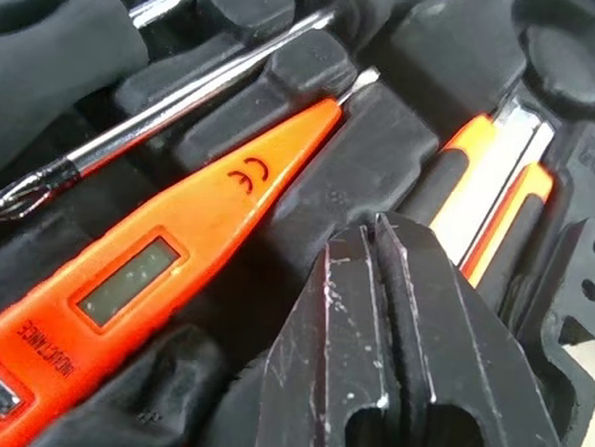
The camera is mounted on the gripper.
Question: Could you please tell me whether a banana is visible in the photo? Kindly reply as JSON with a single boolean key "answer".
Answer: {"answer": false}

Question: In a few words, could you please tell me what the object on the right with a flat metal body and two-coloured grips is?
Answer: A utility knife

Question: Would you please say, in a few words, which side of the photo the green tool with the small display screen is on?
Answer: Left, but it's orange, not green.

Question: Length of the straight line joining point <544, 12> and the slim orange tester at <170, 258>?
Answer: Close to 14.2 cm.

